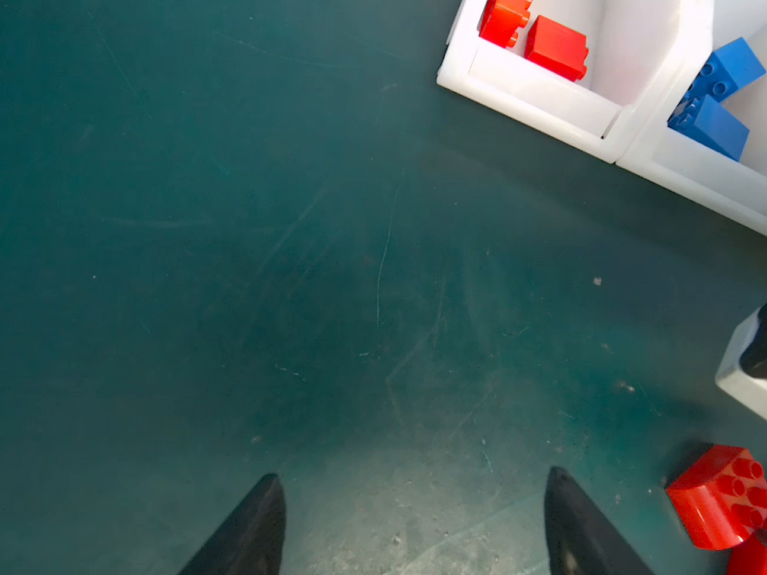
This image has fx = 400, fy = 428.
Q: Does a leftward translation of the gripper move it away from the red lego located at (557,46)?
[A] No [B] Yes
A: B
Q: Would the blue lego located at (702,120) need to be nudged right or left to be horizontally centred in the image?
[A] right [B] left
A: B
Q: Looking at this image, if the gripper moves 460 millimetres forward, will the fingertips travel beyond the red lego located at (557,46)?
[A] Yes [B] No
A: A
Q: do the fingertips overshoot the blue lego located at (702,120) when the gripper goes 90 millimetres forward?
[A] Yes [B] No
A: B
